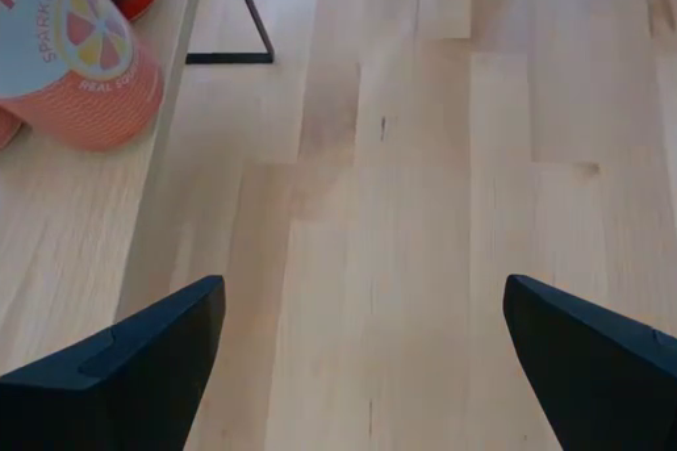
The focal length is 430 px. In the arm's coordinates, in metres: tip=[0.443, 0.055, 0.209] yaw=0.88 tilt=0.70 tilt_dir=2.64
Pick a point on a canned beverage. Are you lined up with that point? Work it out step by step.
Canned beverage: pixel (29, 37)
Spot straight below the gripper: (382, 339)
Gap right in the picture ≈ -0.108 m
Gap up in the picture ≈ 0.088 m
Picture right, in the arm's axes = (cos(yaw), sin(yaw)) = (cos(0.88), sin(0.88)) = (0.637, 0.771)
Picture up, in the arm's axes = (-sin(yaw), cos(yaw)) = (-0.771, 0.637)
Move = gap right * picture right + gap up * picture up = -0.108 * (0.637, 0.771) + 0.088 * (-0.771, 0.637) = (-0.137, -0.027) m
New position = tip + move = (0.443, 0.055) + (-0.137, -0.027) = (0.306, 0.028) m
Distance to move = sqrt((-0.137)^2 + (-0.027)^2) = 0.140 m
Lined up (within 0.02 m)? 0.140 >= 0.02, so no
